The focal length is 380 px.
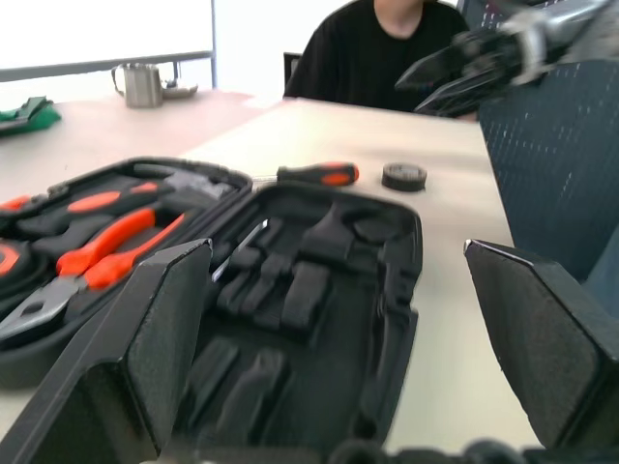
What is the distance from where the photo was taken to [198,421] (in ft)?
0.484

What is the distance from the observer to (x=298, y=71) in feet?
3.080

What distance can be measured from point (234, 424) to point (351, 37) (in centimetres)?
90.7

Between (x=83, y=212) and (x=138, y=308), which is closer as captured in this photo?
(x=138, y=308)

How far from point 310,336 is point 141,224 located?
0.476ft

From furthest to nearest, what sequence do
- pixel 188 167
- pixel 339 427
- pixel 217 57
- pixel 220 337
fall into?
pixel 217 57 → pixel 188 167 → pixel 220 337 → pixel 339 427

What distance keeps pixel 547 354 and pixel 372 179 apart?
1.253 feet

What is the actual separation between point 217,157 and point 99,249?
26.9 cm

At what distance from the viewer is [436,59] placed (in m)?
0.380

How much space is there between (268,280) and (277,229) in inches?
2.77

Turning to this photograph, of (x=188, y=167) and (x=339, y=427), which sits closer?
(x=339, y=427)

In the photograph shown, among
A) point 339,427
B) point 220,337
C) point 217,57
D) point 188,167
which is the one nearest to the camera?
point 339,427

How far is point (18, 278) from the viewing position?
0.202 metres

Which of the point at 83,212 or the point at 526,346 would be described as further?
the point at 83,212

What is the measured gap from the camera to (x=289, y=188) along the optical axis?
335 mm

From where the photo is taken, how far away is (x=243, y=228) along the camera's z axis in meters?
0.277

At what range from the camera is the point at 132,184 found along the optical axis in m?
0.323

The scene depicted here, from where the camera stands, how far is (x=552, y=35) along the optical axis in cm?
34.5

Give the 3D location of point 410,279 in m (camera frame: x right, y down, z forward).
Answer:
(0.061, 0.027, 0.226)

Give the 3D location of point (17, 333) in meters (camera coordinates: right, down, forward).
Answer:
(-0.131, 0.045, 0.171)

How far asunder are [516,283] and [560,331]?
0.049 ft

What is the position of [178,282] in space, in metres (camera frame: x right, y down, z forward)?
(-0.026, 0.010, 0.078)

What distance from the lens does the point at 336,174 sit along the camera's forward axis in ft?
1.335
